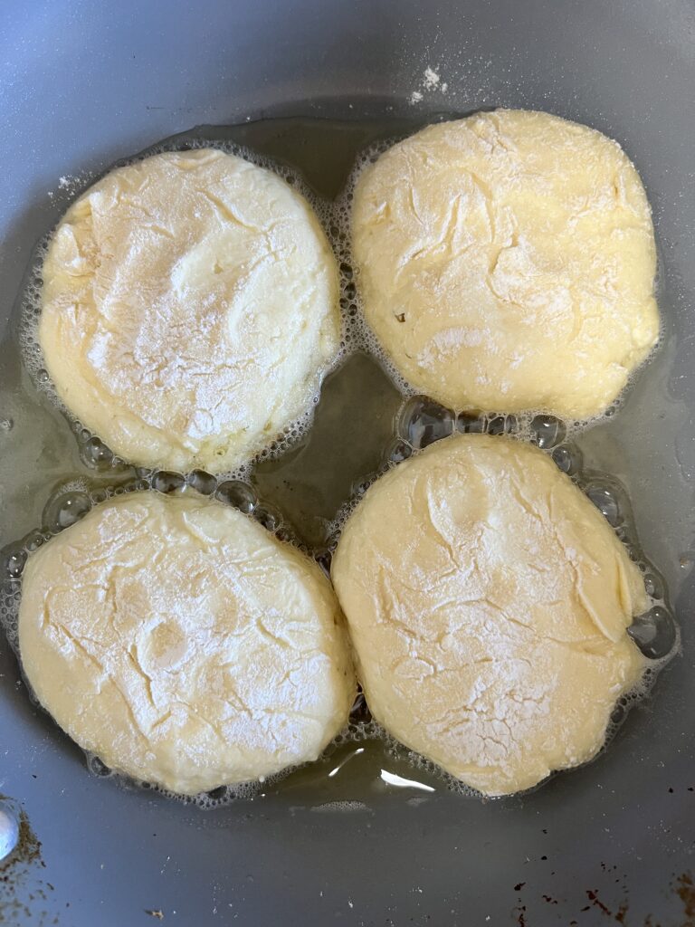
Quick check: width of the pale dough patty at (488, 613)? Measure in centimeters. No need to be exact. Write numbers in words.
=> nine centimetres
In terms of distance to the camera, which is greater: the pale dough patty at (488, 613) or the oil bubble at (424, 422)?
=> the oil bubble
